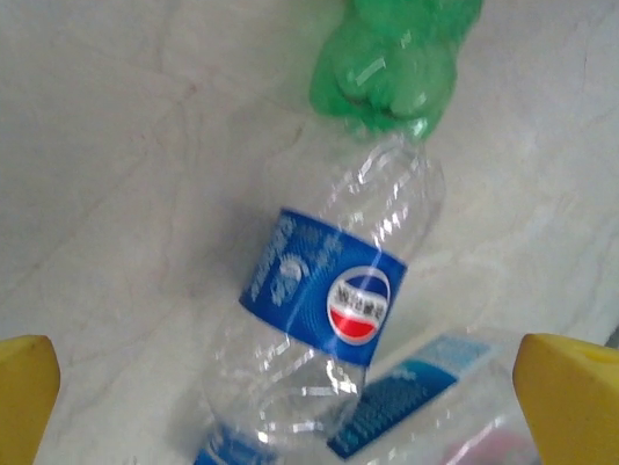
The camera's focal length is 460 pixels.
1. In terms of the image's left and right, which way does the green bottle at (x=385, y=73) go to reach the Pepsi bottle at (x=292, y=351)?
[A] left
[B] right
A
2. Direction in the image for moving the green bottle at (x=385, y=73) to the Pepsi bottle at (x=292, y=351)? Choose up or down.
[A] down
[B] up
A
3. Moving the gripper 2 inches ahead, are its fingertips carried past the green bottle at (x=385, y=73)?
[A] No
[B] Yes
A
